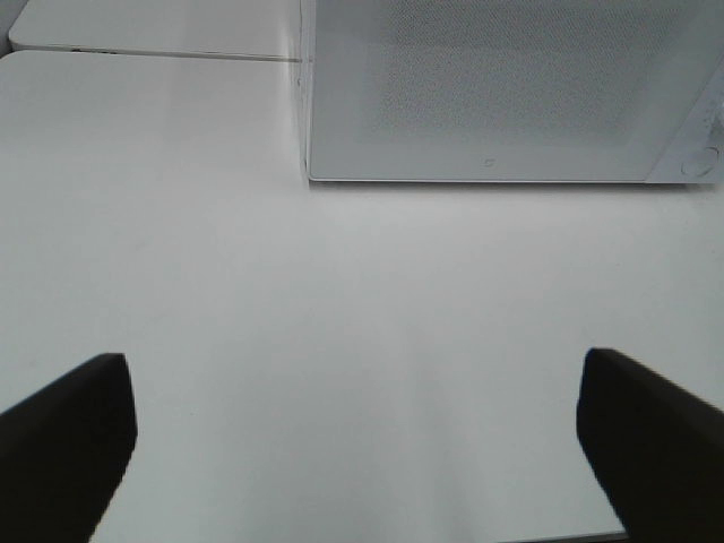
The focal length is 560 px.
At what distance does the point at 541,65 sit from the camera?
17.02 inches

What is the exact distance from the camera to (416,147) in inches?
18.95

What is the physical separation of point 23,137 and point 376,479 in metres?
0.46

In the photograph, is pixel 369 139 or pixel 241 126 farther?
pixel 241 126

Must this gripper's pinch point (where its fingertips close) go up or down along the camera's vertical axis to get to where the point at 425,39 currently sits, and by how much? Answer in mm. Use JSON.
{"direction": "up", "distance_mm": 182}

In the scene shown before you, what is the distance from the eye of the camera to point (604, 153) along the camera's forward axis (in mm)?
506

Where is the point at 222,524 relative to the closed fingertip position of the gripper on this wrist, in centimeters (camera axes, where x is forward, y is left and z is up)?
(20.2, 7.9, -12.7)

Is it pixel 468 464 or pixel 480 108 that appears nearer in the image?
pixel 468 464

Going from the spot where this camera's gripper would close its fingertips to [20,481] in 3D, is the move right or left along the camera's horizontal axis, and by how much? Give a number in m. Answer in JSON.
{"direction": "left", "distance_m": 0.049}

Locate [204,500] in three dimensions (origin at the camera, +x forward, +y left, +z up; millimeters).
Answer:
(331, 91, -149)

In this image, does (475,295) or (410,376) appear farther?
(475,295)

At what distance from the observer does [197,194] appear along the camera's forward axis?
50.2 centimetres

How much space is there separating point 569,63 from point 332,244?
23.5cm

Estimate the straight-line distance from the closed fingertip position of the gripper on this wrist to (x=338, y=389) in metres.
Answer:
0.27

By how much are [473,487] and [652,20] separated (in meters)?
0.35

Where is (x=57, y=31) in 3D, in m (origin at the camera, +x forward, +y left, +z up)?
(0.668, 0.359, 0.256)

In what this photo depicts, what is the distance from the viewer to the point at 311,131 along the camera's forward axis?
452mm

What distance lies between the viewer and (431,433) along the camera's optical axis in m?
0.37

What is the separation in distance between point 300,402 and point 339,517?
77mm

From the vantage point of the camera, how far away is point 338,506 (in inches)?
13.12

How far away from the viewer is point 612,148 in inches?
19.82

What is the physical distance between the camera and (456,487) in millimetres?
345

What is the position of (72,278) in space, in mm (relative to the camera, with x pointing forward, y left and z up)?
(431, 220, -25)

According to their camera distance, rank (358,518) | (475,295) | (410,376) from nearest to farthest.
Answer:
1. (358,518)
2. (410,376)
3. (475,295)

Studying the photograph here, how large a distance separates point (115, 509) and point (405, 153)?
0.34 metres

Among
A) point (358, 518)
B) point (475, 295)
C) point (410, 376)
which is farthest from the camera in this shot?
point (475, 295)
